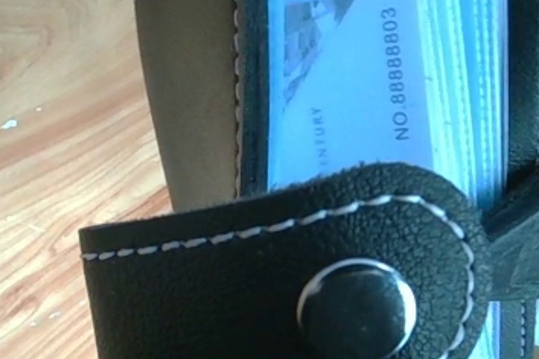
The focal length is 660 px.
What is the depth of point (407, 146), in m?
0.11
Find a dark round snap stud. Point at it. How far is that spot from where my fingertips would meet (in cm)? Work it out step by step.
Where the fingertips would meet: at (223, 292), depth ≈ 14.9 cm
Dark round snap stud: at (358, 295), depth ≈ 7.4 cm
Forward = object depth − fingertip depth = 7.4 − 14.9 = -7.5 cm
Right of the fingertips ≈ 1.6 cm
Down from the fingertips ≈ -0.8 cm
Straight-line distance = √(forward² + right² + down²) = √((-7.5)² + 1.6² + (-0.8)²) = 7.7 cm
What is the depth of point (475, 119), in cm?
11.1
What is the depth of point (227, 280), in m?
0.08
